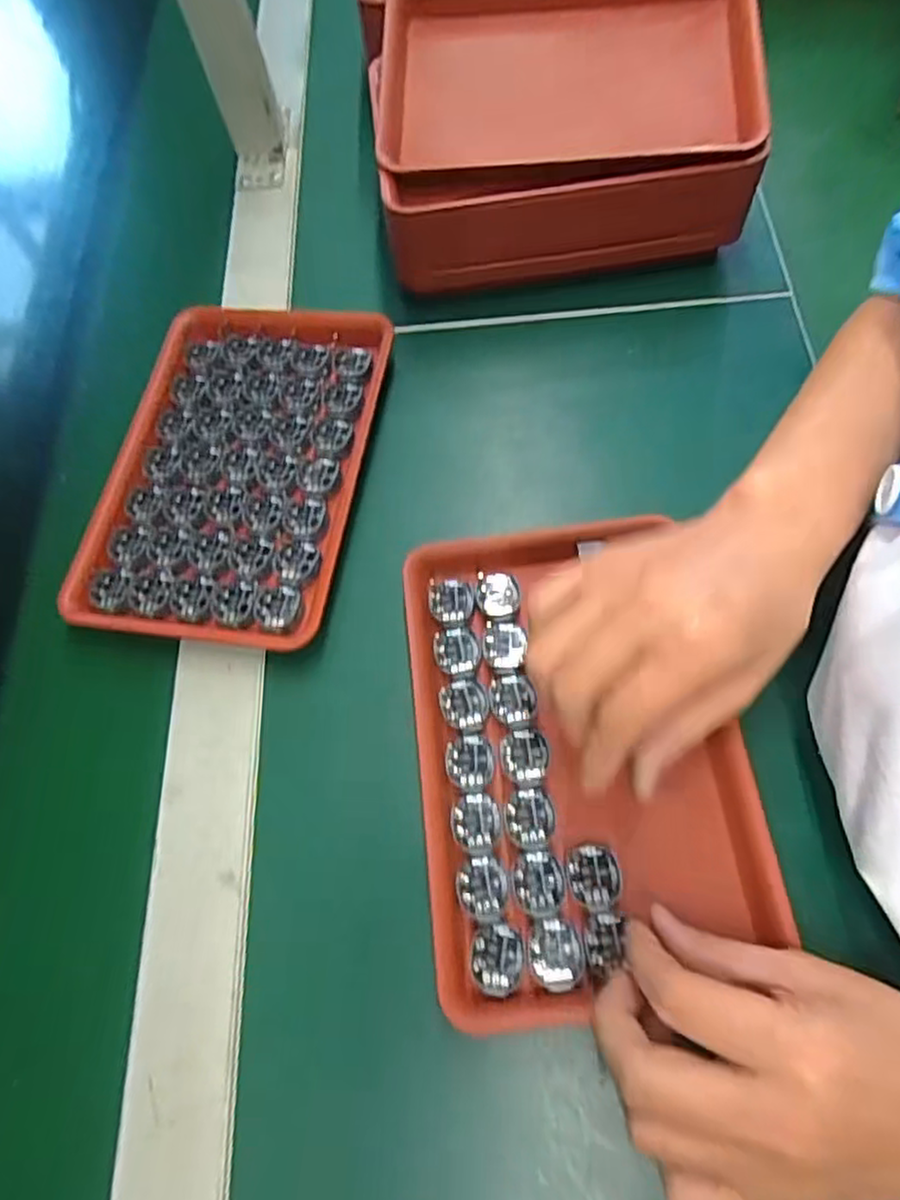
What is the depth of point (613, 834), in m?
0.334
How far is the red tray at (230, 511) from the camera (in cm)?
42.7
